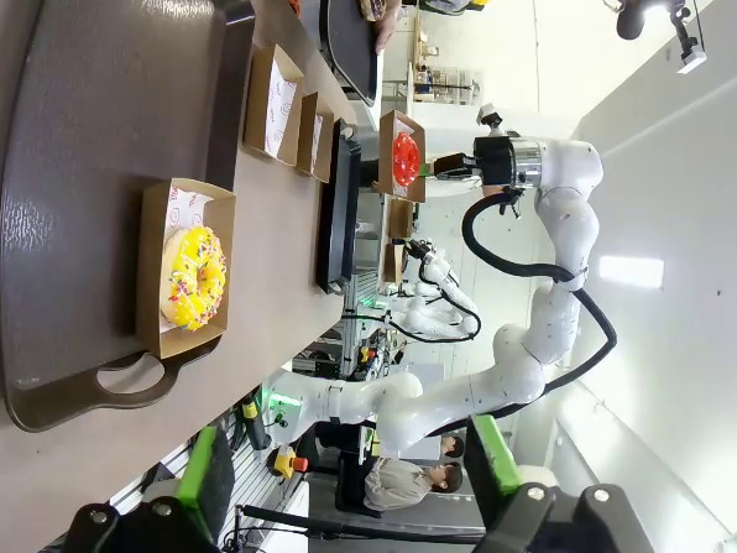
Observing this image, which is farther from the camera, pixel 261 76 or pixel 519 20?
pixel 519 20

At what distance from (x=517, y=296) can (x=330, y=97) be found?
4350 mm

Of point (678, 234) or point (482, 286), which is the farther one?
point (482, 286)

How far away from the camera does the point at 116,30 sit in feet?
0.891

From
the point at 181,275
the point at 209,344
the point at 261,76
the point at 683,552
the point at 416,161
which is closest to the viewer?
the point at 181,275

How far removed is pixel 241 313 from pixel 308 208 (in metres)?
0.366

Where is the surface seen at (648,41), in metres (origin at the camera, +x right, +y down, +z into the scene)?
(2.539, -2.129, 3.104)

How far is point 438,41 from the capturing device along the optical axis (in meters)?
4.050

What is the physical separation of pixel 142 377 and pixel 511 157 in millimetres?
685

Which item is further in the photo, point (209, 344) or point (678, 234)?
point (678, 234)

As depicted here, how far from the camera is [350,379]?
9.328 ft

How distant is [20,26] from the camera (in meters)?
0.176

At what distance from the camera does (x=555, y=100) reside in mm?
4045

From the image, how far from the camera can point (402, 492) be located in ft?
10.125

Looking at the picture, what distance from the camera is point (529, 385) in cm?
91.2

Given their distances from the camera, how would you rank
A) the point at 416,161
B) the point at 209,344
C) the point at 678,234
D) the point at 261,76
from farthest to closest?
the point at 678,234, the point at 416,161, the point at 261,76, the point at 209,344

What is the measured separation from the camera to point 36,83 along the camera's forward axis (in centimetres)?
20.6

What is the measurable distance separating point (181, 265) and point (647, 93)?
3.826 meters

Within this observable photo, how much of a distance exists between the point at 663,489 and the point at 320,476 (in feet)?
8.889

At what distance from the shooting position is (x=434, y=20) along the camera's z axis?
3.978 metres

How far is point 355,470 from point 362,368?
980 millimetres

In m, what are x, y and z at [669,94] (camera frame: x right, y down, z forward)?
(2.226, -1.347, 2.597)

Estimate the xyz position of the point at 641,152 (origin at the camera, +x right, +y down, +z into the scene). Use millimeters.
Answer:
(2203, -1003, 3071)
